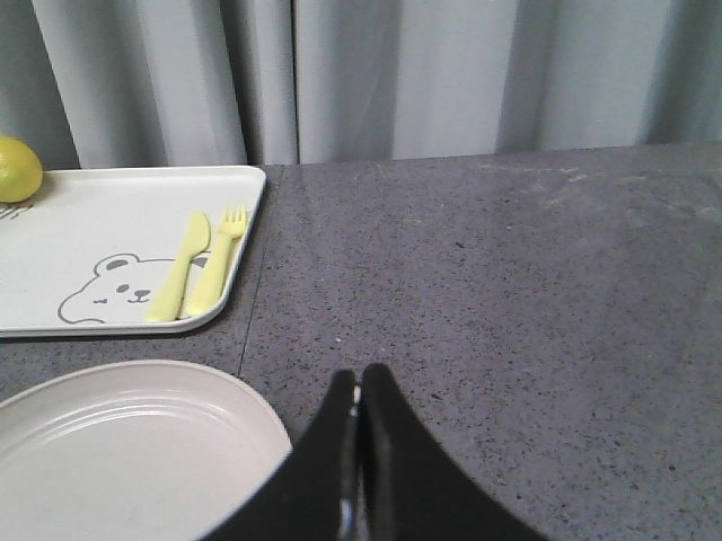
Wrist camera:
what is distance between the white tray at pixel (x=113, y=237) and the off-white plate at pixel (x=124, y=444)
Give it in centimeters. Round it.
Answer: 25 cm
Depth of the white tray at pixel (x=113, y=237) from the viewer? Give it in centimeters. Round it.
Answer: 51 cm
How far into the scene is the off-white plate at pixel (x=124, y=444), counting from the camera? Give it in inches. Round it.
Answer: 12 in
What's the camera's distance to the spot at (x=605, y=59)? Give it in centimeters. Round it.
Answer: 61 cm
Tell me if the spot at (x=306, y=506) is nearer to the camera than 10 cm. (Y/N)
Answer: Y
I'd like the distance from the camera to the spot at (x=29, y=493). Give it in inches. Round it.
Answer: 12 in
